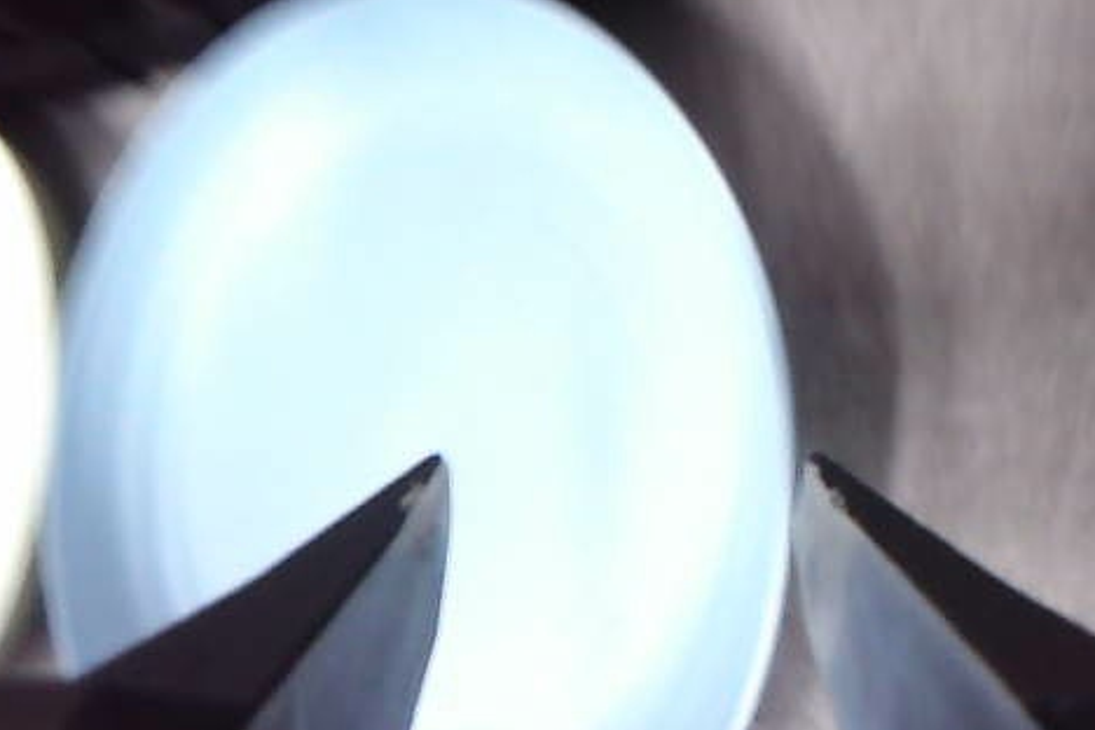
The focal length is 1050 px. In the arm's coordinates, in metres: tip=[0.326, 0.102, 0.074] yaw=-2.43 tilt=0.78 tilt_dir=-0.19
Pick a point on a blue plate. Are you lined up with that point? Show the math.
Blue plate: at (422, 401)
Where the gripper would land if it went straight down: (829, 492)
Offset right in the image ≈ -0.098 m
Offset up in the image ≈ 0.021 m
Image right, in the arm's axes = (cos(yaw), sin(yaw)) = (cos(-2.43), sin(-2.43)) = (-0.757, -0.653)
Image up, in the arm's axes = (-sin(yaw), cos(yaw)) = (0.653, -0.757)
Move = offset right × image right + offset up × image up = -0.098 × (-0.757, -0.653) + 0.021 × (0.653, -0.757) = (0.088, 0.048) m
Target = tip + move = (0.326, 0.102) + (0.088, 0.048) = (0.414, 0.150) m
Length of the move = √(0.088² + 0.048²) = 0.100 m
Lined up (within 0.02 m)? 0.100 ≥ 0.02, so no
